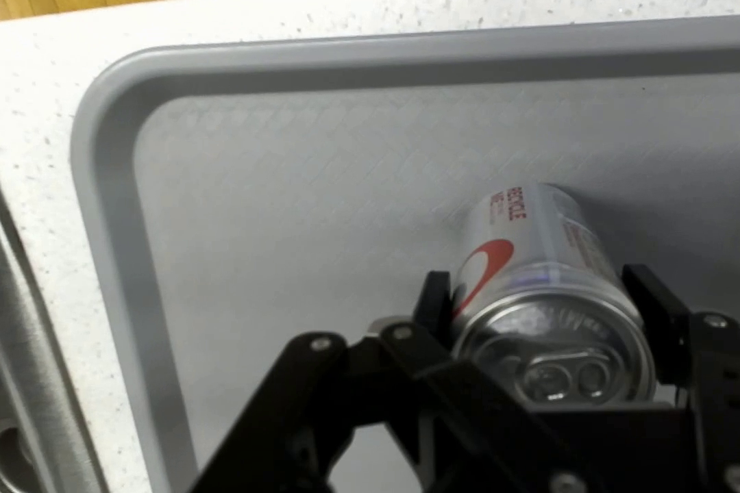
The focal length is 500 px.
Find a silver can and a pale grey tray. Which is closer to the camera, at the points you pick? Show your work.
Silver can: pixel (546, 327), depth ≈ 13.1 cm
Pale grey tray: pixel (288, 163), depth ≈ 23.4 cm
Compare the depths: 13.1 < 23.4
Answer: silver can
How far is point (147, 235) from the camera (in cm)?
25.3
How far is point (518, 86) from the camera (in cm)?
21.4
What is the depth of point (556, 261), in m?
0.14
